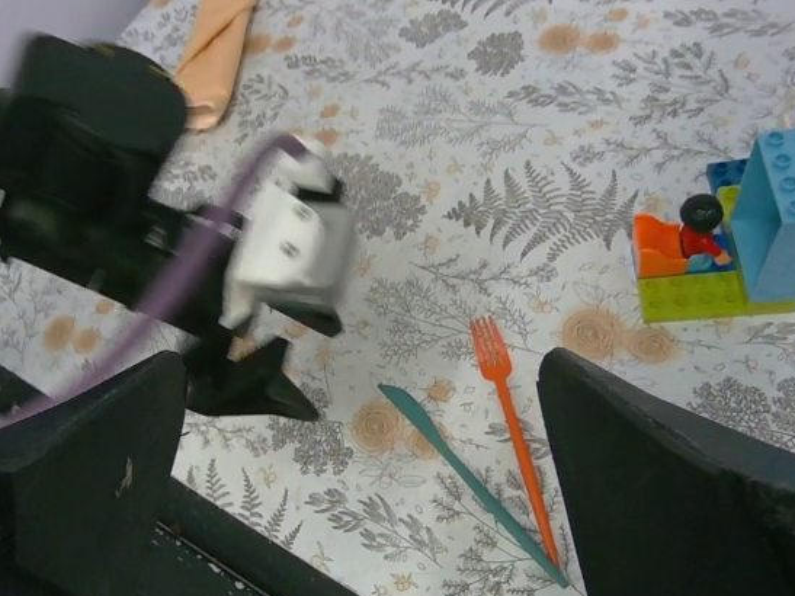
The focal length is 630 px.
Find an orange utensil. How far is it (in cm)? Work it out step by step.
Pixel: (493, 359)
Edge pixels: (482, 318), (551, 560)
Apparent size = sqrt((551 - 482)^2 + (560 - 318)^2) = 252 px
Actual size: about 17.2 cm
Distance from the camera = focal length * actual size / apparent size = 630 * 17.2 / 252 = 43.0 cm
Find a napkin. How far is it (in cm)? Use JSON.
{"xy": [207, 71], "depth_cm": 72.4}
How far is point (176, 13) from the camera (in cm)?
85.2
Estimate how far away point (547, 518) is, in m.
0.406
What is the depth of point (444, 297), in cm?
51.2
